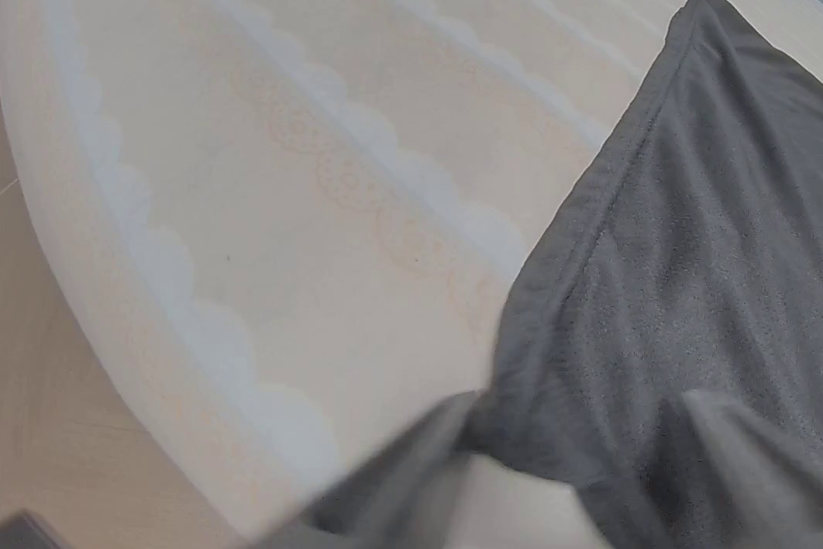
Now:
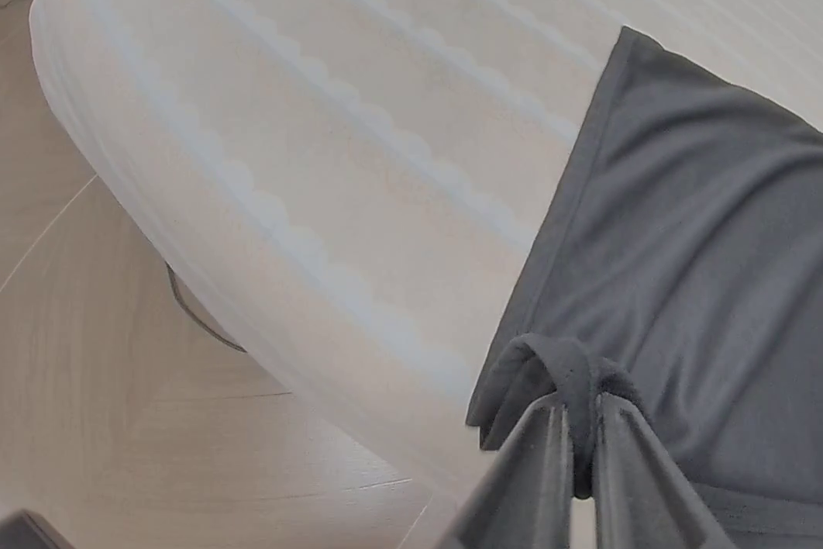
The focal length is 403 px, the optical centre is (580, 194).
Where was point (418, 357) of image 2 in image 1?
[248, 404]
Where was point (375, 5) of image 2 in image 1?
out of view
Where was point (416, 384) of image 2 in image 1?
[242, 453]
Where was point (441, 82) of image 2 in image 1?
[387, 22]
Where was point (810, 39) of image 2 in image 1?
out of view
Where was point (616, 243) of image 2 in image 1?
[618, 248]
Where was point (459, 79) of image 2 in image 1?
[413, 23]
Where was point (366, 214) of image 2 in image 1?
[228, 159]
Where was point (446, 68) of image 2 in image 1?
[398, 11]
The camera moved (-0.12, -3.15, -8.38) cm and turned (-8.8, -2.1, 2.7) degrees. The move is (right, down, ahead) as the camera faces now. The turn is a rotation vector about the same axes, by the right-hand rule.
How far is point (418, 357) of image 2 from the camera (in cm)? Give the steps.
In image 1: (248, 404)
Lens distortion: too large to triangulate
Depth by eye ≈ 16.6 cm
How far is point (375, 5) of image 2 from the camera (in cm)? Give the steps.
In image 1: out of view, so can't triangulate
Depth by eye ≈ 26.0 cm
